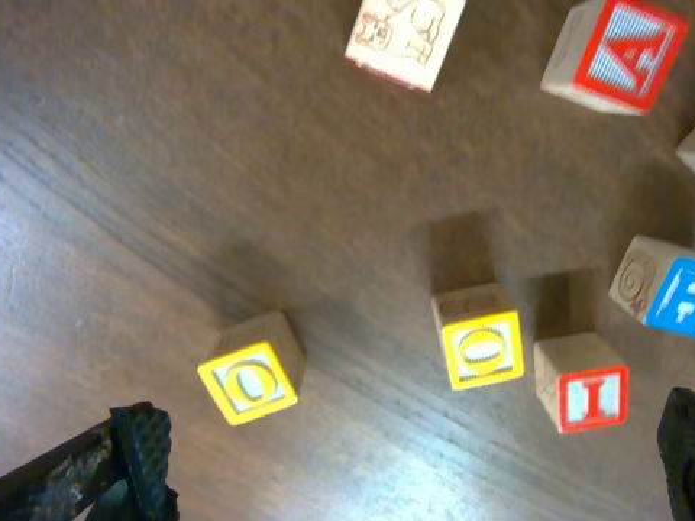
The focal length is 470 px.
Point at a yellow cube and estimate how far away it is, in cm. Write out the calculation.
Location: (475, 310)
Opposite edges: (471, 289), (490, 382)
Size in the image = √((490 − 471)² + (382 − 289)²) = 95 px
Real size ≈ 4.0 cm
Depth = focal length × real size ÷ size in the image = 470 × 4.0 ÷ 95 = 19.8 cm
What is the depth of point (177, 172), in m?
0.19
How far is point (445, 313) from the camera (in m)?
0.19
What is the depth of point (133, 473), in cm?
7.8
